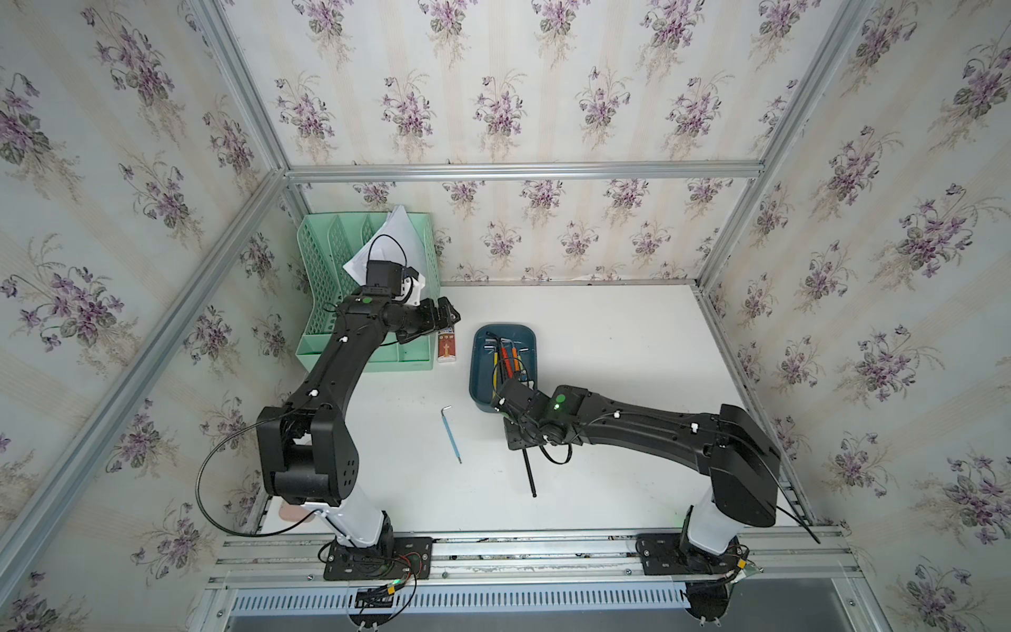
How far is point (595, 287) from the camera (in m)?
1.252
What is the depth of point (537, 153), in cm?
96.8
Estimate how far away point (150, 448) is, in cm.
62.3
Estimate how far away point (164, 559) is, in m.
0.642
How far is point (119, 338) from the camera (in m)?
0.572
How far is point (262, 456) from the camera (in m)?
0.452
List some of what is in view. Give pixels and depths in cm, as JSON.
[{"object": "long black hex key", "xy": [501, 370], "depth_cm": 101.4}, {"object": "green mesh file organizer", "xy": [327, 240], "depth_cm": 97.5}, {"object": "blue hex key", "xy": [447, 428], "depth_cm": 92.4}, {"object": "aluminium front rail frame", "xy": [610, 560], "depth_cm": 75.6}, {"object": "white paper sheets", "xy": [398, 239], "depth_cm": 76.1}]
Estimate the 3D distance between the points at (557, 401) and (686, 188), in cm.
77.4
